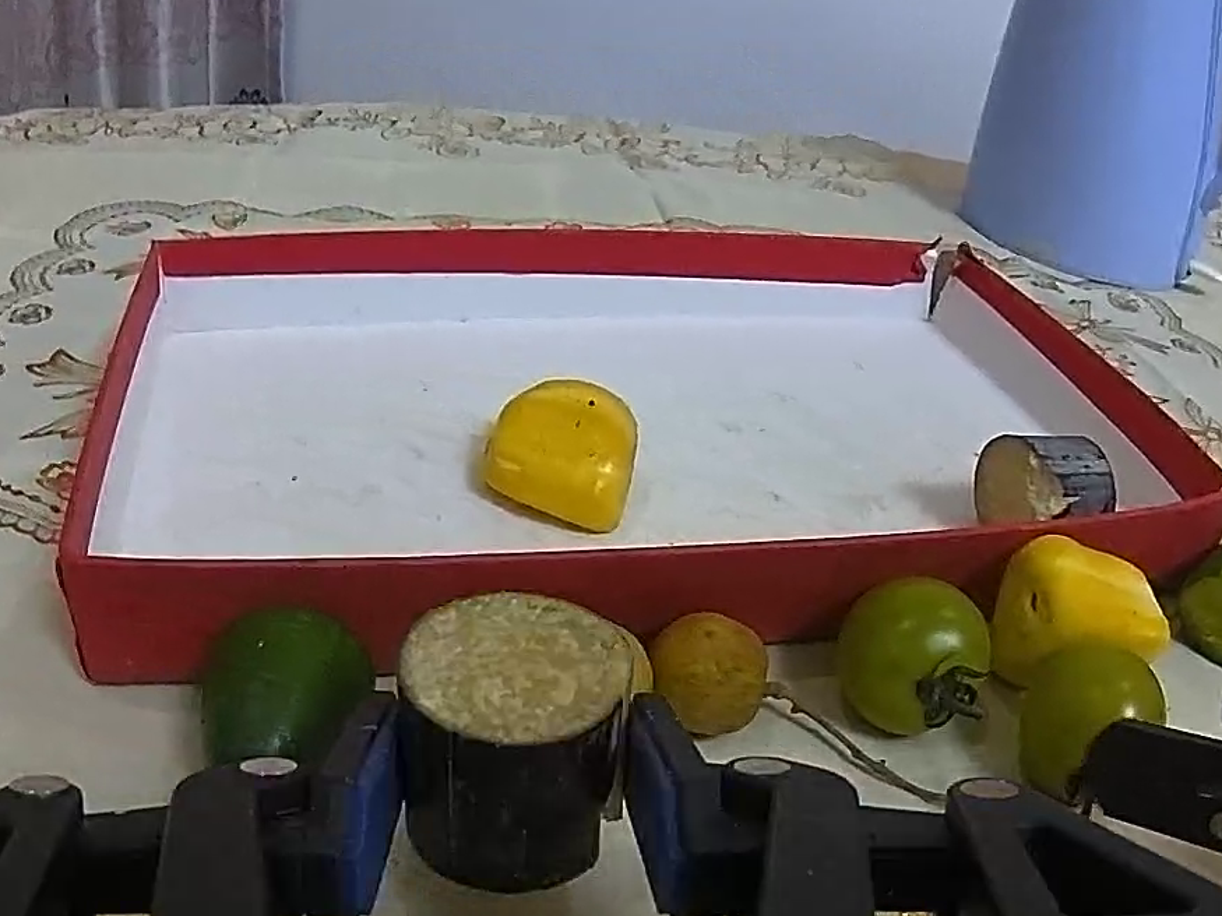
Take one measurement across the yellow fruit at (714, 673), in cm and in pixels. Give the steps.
Physical size ~ 2.5 cm
Endpoints: (673, 623), (751, 718)
Size in pixels = sqrt((751 - 673)**2 + (718 - 623)**2) = 123 px
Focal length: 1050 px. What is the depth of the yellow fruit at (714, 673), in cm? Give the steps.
Distance = focal length * physical size / size in pixels = 1050 * 2.5 / 123 = 21.3 cm
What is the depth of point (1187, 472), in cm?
27.9
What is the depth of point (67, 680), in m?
0.209
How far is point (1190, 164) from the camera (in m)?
0.492
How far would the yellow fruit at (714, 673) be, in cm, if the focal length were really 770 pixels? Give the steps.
Distance = focal length * physical size / size in pixels = 770 * 2.5 / 123 = 15.7 cm
